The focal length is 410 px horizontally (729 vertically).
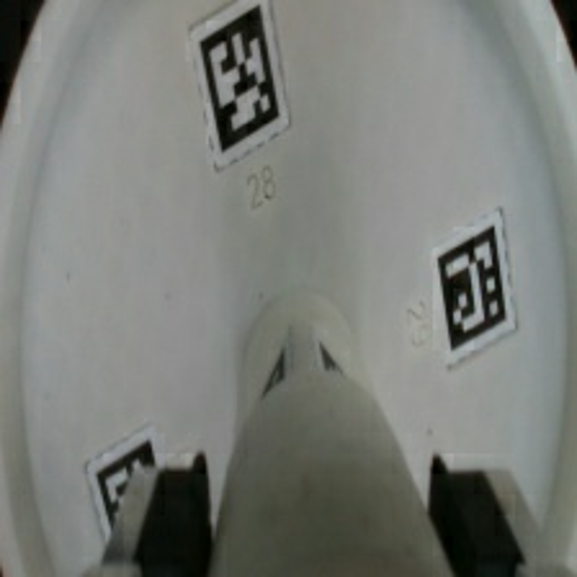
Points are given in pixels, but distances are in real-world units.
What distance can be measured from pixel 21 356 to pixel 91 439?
2.6cm

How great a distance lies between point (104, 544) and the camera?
0.15 m

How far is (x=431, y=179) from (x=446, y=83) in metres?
0.02

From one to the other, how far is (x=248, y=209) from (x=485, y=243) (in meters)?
0.08

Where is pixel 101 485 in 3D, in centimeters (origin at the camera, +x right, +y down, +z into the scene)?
(-6.7, 4.0, 14.3)

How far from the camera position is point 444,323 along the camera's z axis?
142mm

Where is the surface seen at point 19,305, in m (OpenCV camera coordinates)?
(-0.087, 0.004, 0.130)

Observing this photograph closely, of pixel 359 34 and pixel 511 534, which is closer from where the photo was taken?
pixel 511 534

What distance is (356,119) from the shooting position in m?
0.13

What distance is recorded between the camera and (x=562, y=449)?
0.14 meters

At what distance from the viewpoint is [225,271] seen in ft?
0.45

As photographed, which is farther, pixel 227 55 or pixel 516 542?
pixel 227 55

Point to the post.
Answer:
[315,413]

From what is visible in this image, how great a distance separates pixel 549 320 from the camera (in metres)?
0.14

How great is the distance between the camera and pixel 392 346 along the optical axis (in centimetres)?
14.2

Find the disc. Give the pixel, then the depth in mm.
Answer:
(155, 258), 135 mm

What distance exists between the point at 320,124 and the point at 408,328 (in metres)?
0.05

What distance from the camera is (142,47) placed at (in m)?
0.13

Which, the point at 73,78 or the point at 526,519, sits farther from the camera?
the point at 73,78
